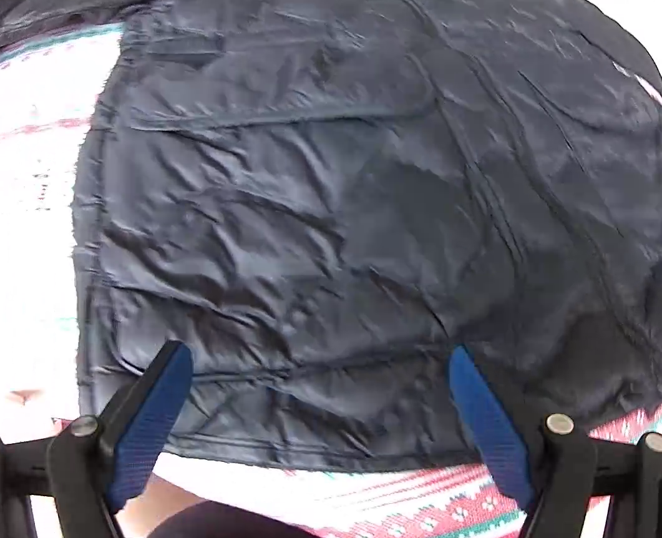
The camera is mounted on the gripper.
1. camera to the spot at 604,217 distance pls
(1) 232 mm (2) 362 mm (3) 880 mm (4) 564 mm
1
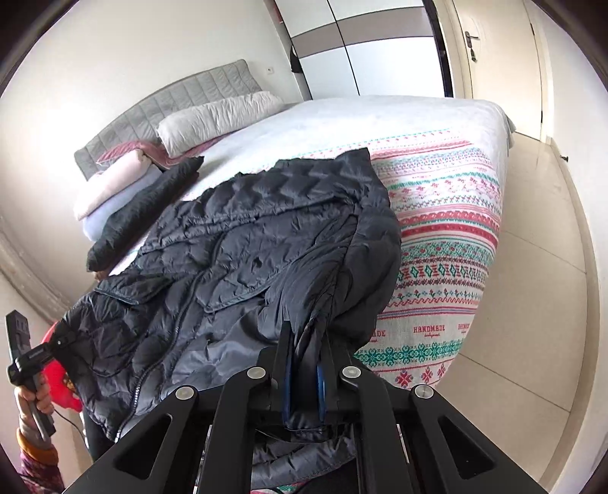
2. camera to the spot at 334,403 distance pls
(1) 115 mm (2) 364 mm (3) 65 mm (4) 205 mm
3
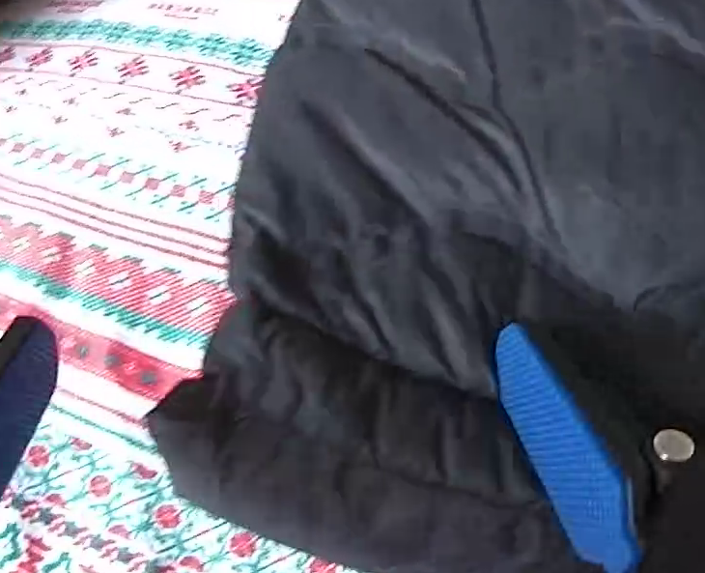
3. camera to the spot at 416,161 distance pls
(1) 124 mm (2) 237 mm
1
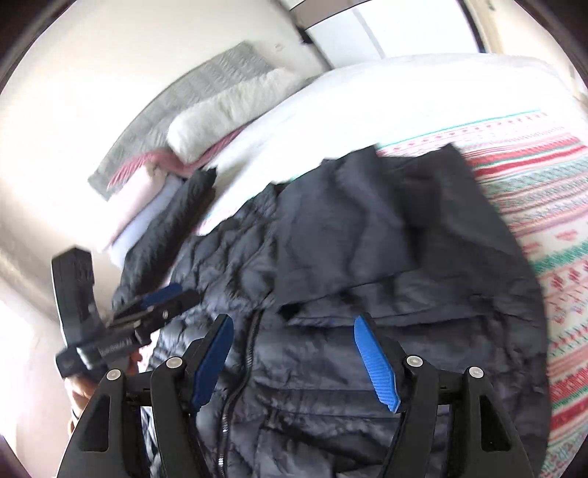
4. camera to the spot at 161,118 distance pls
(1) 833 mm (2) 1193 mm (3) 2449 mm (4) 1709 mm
2
